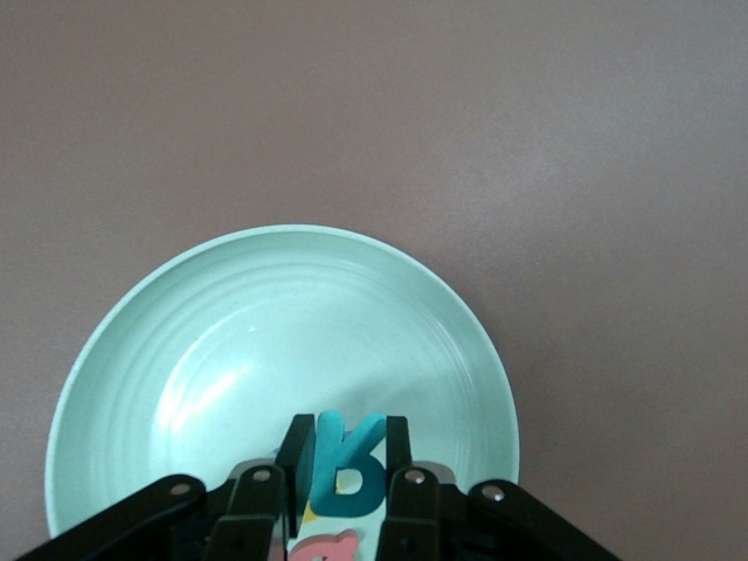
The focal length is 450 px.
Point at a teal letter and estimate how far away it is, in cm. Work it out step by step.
Location: (347, 466)
Edges: (346, 517), (348, 433)
Size in the image = √((348 − 346)² + (517 − 433)²) = 84 px
Physical size ≈ 2.6 cm
Depth = focal length × physical size ÷ size in the image = 450 × 2.6 ÷ 84 = 13.9 cm
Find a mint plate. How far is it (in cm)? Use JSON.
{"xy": [235, 340], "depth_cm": 21.9}
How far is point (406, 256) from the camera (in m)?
0.210
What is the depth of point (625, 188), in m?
0.263
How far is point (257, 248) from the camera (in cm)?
21.0
